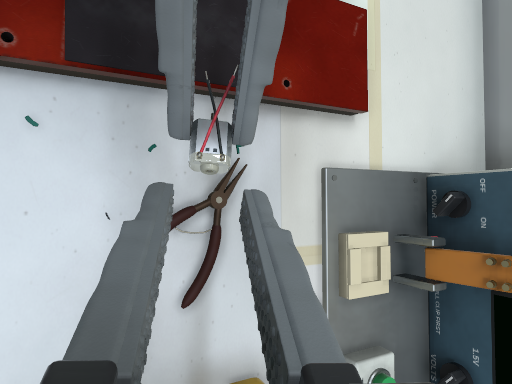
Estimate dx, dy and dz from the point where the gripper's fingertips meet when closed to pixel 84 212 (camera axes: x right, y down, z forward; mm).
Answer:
(-96, 9, 80)

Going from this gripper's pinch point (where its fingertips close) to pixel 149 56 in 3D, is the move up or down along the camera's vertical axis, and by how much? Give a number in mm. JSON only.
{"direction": "up", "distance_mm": 98}

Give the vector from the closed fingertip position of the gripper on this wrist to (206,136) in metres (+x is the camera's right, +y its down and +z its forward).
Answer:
(-0.002, -0.032, 0.009)

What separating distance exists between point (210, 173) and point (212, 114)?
0.03 meters

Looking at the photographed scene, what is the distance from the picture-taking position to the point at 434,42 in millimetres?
428

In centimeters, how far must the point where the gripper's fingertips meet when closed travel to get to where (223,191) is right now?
12.0

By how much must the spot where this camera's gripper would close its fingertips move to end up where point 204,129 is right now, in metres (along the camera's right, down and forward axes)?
(-0.003, -0.036, 0.012)

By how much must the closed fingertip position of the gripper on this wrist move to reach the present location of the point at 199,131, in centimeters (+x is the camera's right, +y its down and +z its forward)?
(-0.6, -3.5, 1.1)

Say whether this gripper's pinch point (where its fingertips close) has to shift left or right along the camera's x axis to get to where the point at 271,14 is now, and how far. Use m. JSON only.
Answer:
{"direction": "right", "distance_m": 0.029}

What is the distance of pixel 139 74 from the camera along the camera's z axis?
24.3 cm

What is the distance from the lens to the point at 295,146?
33.0 centimetres

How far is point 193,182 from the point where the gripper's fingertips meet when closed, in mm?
120

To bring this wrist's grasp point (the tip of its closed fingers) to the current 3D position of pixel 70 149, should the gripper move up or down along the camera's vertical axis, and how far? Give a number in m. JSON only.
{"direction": "up", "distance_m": 0.034}

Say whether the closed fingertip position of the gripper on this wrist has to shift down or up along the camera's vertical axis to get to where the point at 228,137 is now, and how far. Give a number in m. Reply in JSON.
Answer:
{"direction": "up", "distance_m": 0.033}

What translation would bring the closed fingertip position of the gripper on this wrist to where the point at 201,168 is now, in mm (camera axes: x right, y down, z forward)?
(-5, -17, 12)

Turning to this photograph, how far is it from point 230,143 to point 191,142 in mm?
20

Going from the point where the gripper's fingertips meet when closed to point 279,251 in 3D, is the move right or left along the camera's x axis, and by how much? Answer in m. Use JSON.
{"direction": "right", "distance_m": 0.030}

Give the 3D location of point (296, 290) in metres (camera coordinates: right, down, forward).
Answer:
(0.011, 0.028, 0.101)

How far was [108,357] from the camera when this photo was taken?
7.2 cm

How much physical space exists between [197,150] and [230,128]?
2.2cm
